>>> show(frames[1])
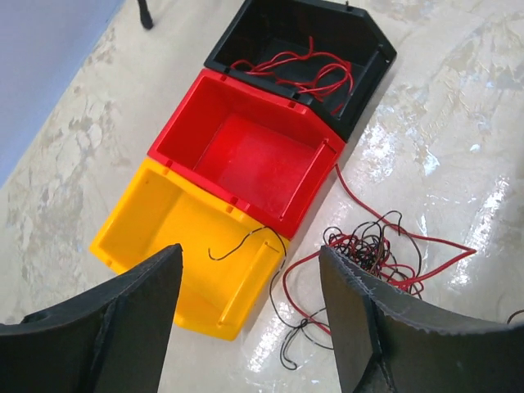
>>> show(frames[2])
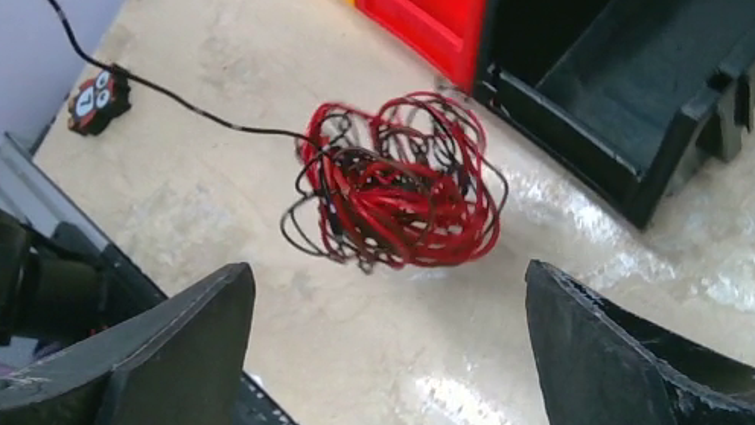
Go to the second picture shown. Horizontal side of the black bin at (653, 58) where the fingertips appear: left
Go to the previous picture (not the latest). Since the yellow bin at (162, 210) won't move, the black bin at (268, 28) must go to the left in the image to meet it.
